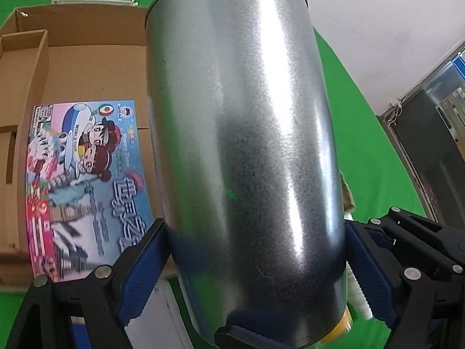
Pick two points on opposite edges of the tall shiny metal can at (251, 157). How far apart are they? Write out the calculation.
True size ≈ 7.8 cm
Opposite edges: (157, 171), (334, 146)
Size in pixels = √((334 - 157)² + (171 - 146)²) = 179 px
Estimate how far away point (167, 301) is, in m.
0.18
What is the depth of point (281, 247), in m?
0.08
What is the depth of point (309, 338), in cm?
8.2
